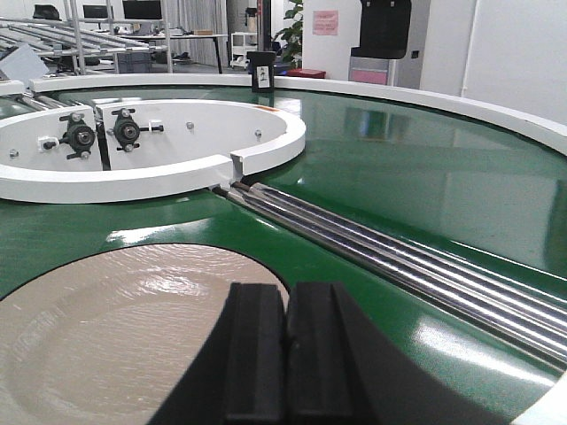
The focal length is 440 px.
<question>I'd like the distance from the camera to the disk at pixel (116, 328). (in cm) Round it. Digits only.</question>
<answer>34</answer>
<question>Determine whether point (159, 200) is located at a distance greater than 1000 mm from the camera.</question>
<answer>nope</answer>
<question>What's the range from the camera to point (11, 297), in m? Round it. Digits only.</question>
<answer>0.33</answer>
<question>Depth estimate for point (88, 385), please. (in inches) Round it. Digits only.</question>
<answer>11</answer>
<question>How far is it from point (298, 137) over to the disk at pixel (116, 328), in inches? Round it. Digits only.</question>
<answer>21</answer>
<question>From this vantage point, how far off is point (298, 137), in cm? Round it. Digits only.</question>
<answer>81</answer>
